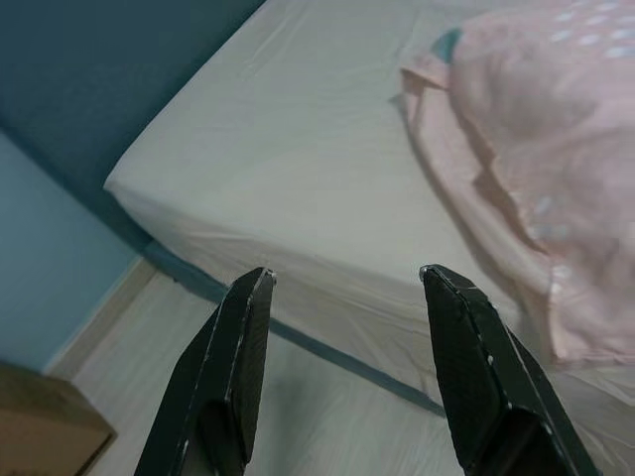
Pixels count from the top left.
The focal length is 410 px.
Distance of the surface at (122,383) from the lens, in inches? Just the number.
35
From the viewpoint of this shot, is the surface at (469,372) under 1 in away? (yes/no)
no
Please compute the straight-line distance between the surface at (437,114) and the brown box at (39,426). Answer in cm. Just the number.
85
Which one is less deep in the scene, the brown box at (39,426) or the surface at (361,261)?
surface at (361,261)
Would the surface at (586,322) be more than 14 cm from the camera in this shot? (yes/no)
yes
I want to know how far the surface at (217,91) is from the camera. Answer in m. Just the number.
0.74
